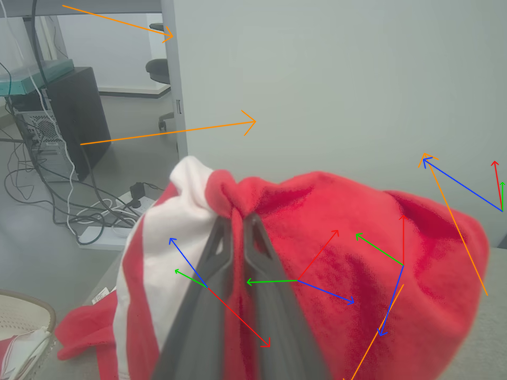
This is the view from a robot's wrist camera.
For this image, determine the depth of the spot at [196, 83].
It's about 633mm away.
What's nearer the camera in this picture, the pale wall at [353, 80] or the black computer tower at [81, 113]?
I'd say the pale wall.
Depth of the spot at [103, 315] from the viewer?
294mm, roughly.
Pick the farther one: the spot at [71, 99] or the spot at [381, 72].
The farther one is the spot at [71, 99].
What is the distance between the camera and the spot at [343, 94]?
I'd estimate 603mm.
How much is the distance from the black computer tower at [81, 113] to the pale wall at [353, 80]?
Looks like 1350mm.
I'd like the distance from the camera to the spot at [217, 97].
Depth: 644mm.
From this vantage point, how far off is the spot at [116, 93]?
The depth is 2919mm.
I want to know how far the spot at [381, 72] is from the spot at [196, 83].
419mm or so.
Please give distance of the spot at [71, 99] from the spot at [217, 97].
Roughly 989mm in a straight line.
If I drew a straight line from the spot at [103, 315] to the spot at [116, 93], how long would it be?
Approximately 3223mm.
